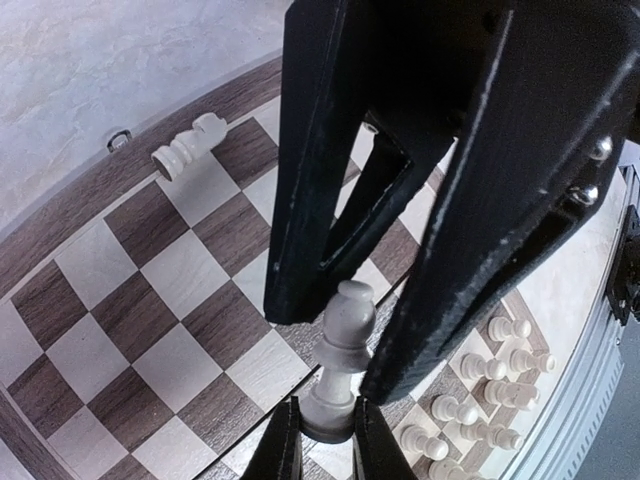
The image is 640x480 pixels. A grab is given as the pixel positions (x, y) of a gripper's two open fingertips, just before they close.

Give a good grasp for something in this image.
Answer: [[500, 358], [501, 299]]

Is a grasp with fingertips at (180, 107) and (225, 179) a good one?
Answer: Yes

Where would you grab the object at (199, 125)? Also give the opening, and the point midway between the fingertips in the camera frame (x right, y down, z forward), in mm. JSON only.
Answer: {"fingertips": [[170, 120], [214, 179]], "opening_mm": 39, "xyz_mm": [-62, -44, 158]}

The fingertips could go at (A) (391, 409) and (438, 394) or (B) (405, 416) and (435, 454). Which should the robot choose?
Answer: B

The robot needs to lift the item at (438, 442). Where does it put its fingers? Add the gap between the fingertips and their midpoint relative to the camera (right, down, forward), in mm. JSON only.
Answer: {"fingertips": [[391, 447], [438, 433]], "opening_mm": 32, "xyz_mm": [52, 109, 167]}

